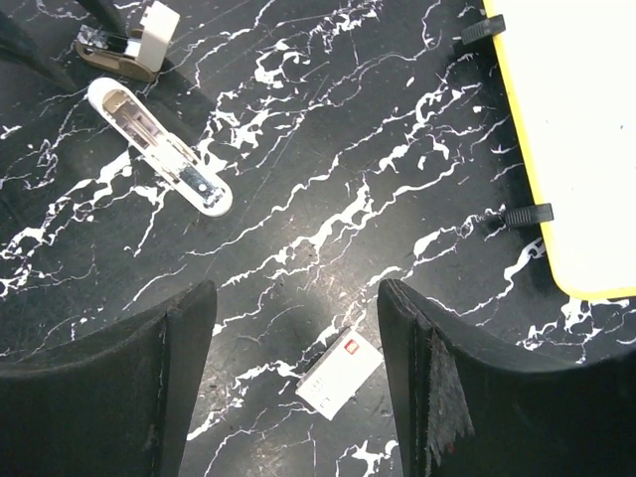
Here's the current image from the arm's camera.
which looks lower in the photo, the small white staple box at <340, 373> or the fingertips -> the small white staple box at <340, 373>
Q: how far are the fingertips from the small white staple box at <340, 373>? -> 13.6 centimetres
